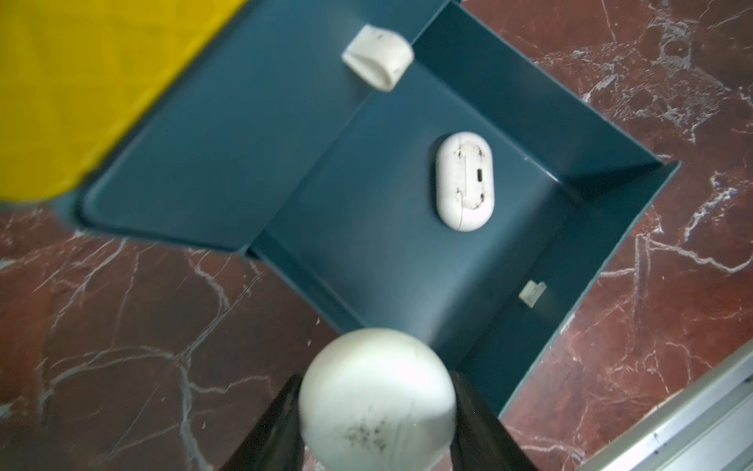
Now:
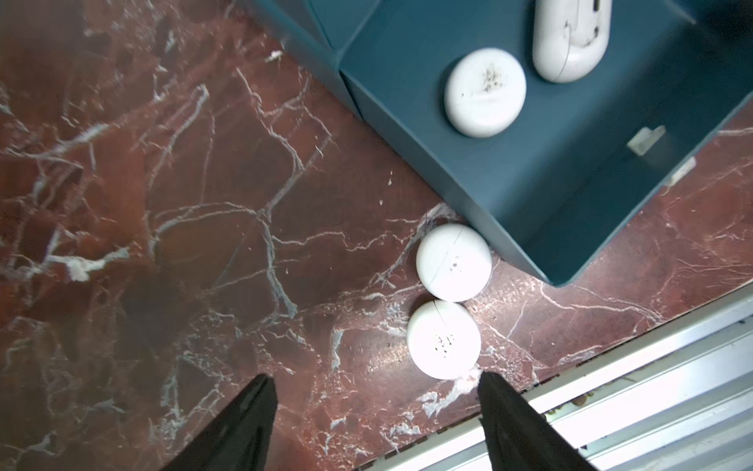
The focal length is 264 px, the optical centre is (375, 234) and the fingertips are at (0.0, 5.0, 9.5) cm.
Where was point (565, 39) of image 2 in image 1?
[458, 202]
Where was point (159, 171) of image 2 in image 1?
[66, 312]
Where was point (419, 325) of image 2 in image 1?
out of view
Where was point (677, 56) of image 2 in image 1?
[551, 209]
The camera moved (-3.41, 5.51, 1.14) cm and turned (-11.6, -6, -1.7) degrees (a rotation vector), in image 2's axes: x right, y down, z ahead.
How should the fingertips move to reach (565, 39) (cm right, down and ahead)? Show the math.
Same point in image 1: (458, 202)
Lens distortion: small, but non-square pixels can throw off triangulation
Depth ≈ 15.4 cm
Right of the camera ≈ 11.1 cm
Down from the camera ≈ -10.7 cm
From the fingertips = (right, down, depth) - fingertips = (11.1, -10.7, 15.4) - (0.0, 5.0, 9.5) = (11.1, -15.7, 5.9) cm
Between the fingers? no
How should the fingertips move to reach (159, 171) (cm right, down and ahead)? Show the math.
Same point in image 1: (66, 312)
Lens distortion: small, but non-square pixels can throw off triangulation
Depth ≈ 22.4 cm
Right of the camera ≈ -18.4 cm
Down from the camera ≈ -5.0 cm
From the fingertips = (right, down, depth) - fingertips = (-18.4, -5.0, 22.4) - (0.0, 5.0, 9.5) = (-18.4, -10.0, 12.9) cm
Between the fingers? no
